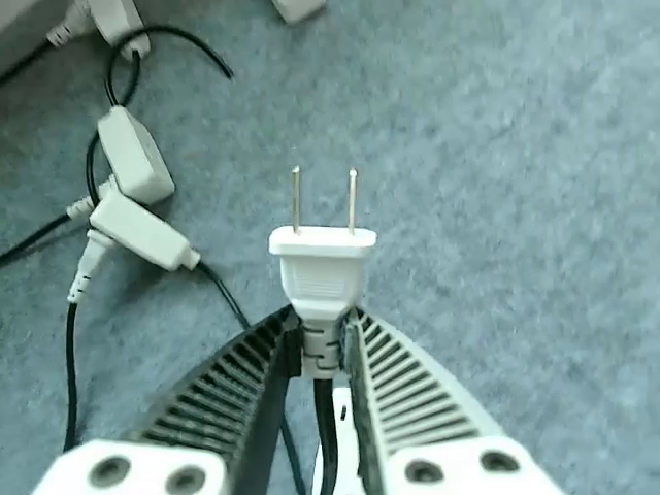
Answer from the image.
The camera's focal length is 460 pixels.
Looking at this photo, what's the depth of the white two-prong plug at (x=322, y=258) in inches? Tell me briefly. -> 4.7 in or so.
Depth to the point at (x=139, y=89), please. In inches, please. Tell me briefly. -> 12.2 in.
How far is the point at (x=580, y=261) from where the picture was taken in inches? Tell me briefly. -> Roughly 9.4 in.
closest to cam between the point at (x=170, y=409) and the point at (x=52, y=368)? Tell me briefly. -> The nearer one is the point at (x=170, y=409).
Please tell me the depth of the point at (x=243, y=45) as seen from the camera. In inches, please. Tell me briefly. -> About 12.0 in from the camera.
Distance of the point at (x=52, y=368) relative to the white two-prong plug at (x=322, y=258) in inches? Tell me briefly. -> Around 8.7 in, point to point.
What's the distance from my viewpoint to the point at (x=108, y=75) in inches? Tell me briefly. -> It's roughly 12.1 in from the lens.
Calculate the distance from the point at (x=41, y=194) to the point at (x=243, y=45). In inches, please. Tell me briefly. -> Looks like 6.4 in.
